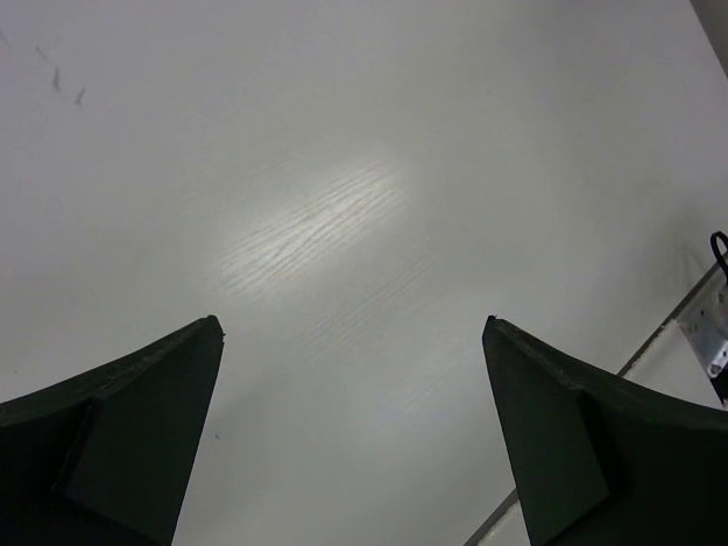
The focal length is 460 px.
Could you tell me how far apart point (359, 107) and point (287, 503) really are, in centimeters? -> approximately 32.9 centimeters
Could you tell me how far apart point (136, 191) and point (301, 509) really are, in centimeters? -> approximately 26.4 centimeters
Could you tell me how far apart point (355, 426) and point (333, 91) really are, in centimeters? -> approximately 28.4 centimeters
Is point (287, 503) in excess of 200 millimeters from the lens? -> yep
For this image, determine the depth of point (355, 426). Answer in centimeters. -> approximately 36.8 centimeters
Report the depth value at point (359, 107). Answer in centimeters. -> approximately 40.2 centimeters
